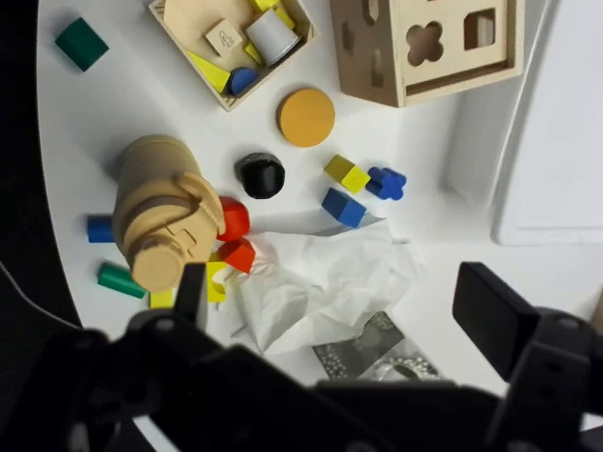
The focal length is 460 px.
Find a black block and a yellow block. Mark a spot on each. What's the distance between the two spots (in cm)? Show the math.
Black block: pixel (262, 176), depth ≈ 55.8 cm
Yellow block: pixel (348, 174), depth ≈ 56.6 cm
Gap in the image plane ≈ 10.6 cm
Depth gap = 56.6 - 55.8 = 0.8 cm
Straight-line distance = √(gap in the image plane² + depth gap²) = √(10.6² + 0.8²) = 10.6 cm
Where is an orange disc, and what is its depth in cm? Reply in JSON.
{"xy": [306, 117], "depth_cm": 57.3}
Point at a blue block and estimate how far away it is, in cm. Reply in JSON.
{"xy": [343, 207], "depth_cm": 58.4}
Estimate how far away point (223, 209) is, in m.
0.57
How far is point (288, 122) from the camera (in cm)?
57.0
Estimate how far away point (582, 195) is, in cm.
57.5
